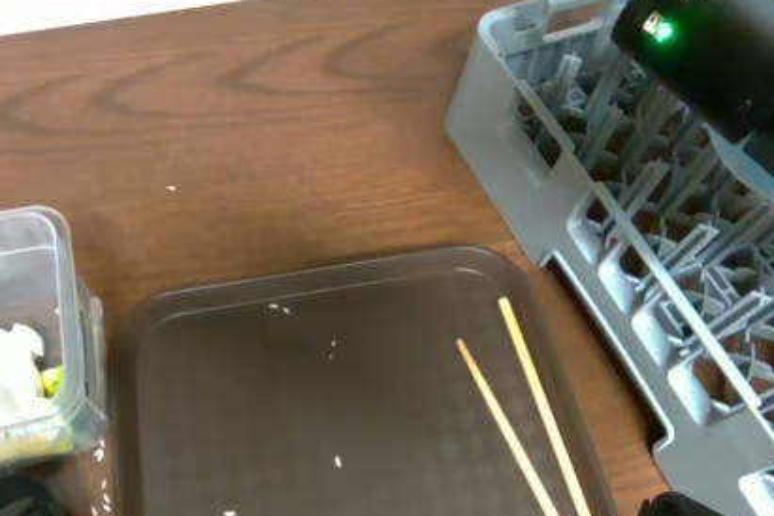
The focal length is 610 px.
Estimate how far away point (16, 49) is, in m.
0.541
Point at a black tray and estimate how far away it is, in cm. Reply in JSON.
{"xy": [302, 415], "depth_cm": 40.8}
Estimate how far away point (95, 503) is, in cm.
37.6
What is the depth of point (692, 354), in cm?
36.0
